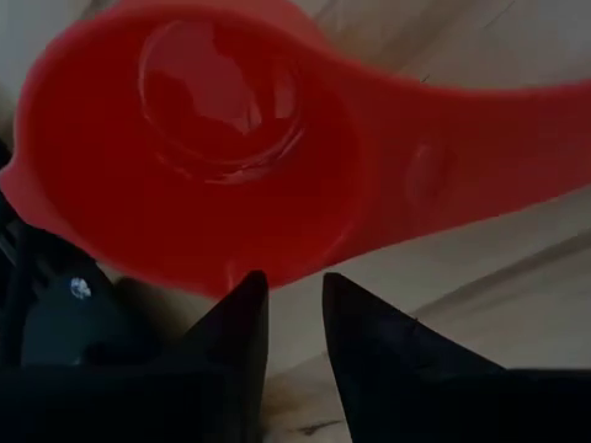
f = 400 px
The camera is separated from the handle at (x=509, y=147) by 94 mm.
Between the spot at pixel (x=560, y=207) and the spot at pixel (x=53, y=245), the one closer to the camera is the spot at pixel (x=560, y=207).
Relative to the camera, the spot at pixel (x=47, y=261) is deeper than the spot at pixel (x=578, y=379) by 131 mm.
From the viewpoint of this photo, the spot at pixel (x=329, y=188) is 106 mm away.
